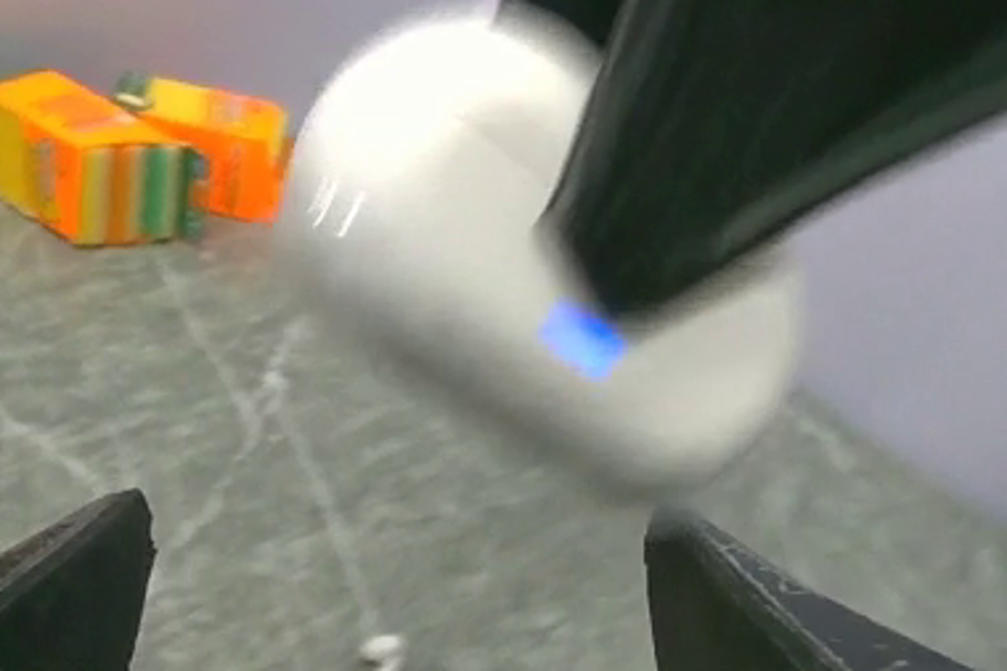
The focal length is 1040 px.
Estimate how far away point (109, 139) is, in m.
0.667
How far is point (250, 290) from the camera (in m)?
0.709
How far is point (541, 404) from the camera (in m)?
0.112
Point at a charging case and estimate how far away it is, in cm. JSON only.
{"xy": [433, 141], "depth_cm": 10.1}
